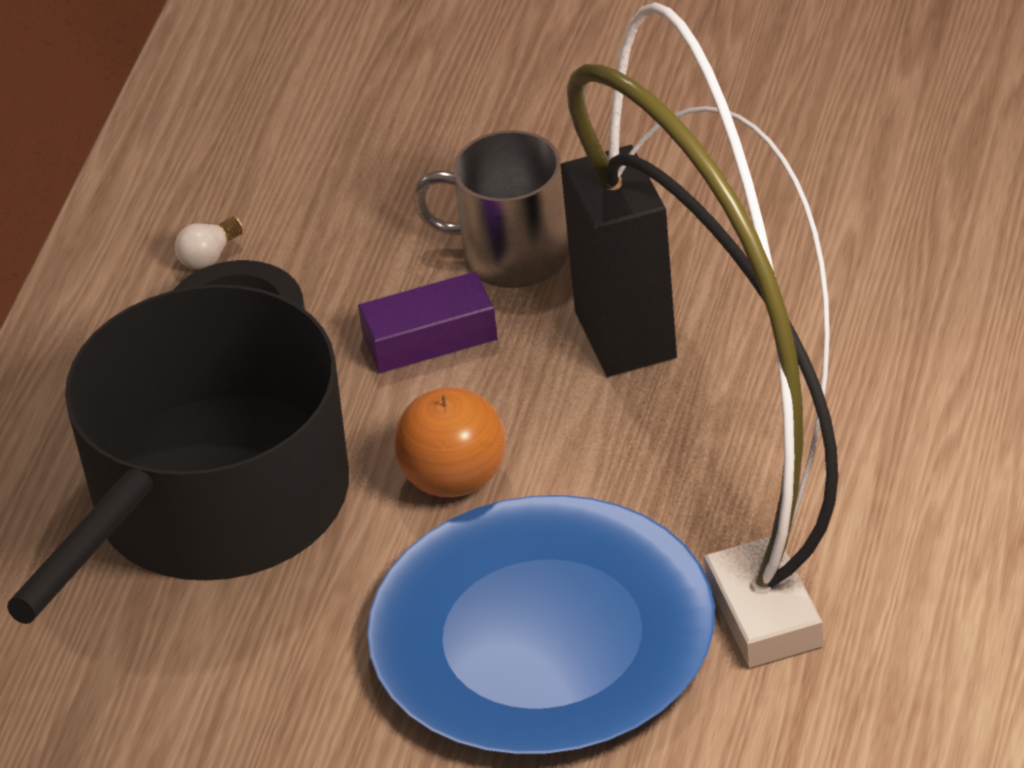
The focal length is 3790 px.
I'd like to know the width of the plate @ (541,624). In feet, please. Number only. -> 0.8
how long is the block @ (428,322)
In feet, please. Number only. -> 0.3
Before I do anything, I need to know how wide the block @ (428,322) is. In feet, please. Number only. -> 0.2
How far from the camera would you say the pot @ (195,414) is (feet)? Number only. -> 9.6
